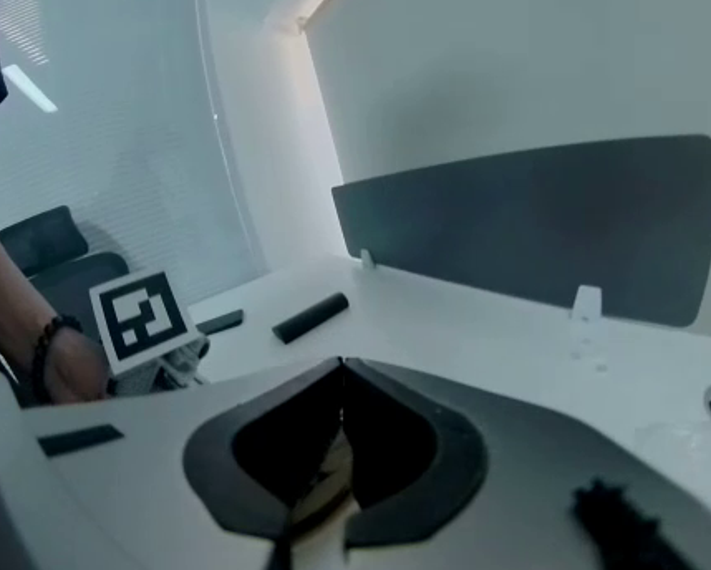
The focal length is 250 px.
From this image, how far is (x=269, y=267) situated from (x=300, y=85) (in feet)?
2.489

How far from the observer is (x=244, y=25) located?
0.599m

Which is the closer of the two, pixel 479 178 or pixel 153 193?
pixel 479 178

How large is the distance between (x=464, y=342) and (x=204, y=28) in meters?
1.287

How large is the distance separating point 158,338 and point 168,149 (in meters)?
0.881

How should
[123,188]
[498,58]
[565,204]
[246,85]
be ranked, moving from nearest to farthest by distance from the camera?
1. [565,204]
2. [498,58]
3. [123,188]
4. [246,85]

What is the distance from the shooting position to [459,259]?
0.464m

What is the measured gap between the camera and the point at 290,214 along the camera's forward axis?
927 millimetres

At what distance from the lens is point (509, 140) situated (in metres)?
0.406

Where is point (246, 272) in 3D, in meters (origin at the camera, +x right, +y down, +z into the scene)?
(-0.418, -0.038, 0.914)

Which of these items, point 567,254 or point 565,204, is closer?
point 565,204

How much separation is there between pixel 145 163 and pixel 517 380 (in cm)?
111.1

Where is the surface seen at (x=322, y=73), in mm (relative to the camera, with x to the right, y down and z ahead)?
(-125, -795, 731)

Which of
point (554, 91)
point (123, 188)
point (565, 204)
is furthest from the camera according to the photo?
point (123, 188)

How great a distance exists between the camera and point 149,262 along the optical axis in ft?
2.363

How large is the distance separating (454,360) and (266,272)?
0.778 metres

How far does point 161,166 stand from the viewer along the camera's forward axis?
2.169 feet

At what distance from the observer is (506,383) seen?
0.283 metres

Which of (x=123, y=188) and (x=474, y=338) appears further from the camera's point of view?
(x=123, y=188)

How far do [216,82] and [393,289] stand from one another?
94.2 cm

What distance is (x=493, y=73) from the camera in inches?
13.91

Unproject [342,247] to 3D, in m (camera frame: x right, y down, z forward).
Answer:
(-0.057, -0.160, 1.069)

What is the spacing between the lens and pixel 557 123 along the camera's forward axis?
0.321 m
